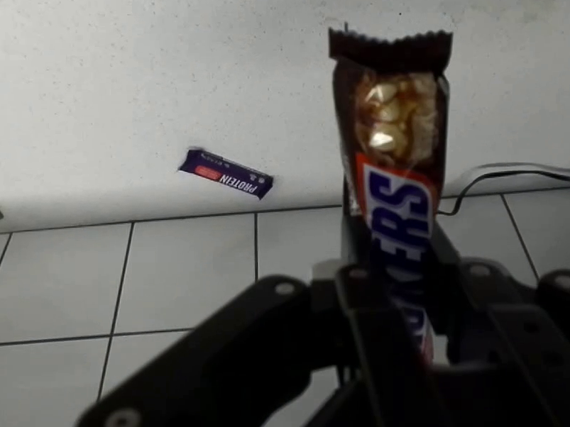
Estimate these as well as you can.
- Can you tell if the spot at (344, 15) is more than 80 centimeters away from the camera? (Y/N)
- N
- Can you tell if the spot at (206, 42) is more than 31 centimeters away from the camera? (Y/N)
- Y
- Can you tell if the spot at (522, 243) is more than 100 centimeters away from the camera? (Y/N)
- N
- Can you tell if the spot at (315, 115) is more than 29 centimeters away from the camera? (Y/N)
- Y
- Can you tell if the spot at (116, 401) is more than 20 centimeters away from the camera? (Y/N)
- N
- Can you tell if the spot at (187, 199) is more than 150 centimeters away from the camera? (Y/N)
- N
